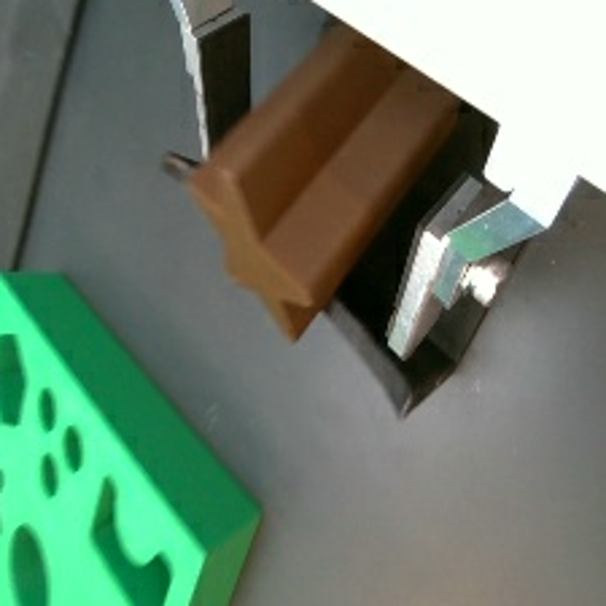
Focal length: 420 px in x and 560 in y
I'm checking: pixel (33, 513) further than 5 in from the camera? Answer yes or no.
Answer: yes
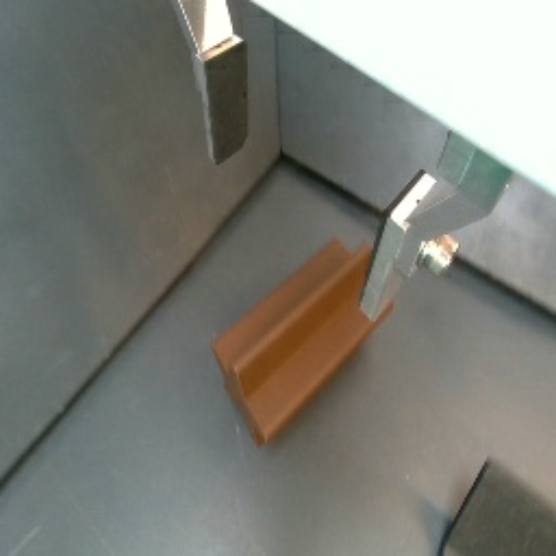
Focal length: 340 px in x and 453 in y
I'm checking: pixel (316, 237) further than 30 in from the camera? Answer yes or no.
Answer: no
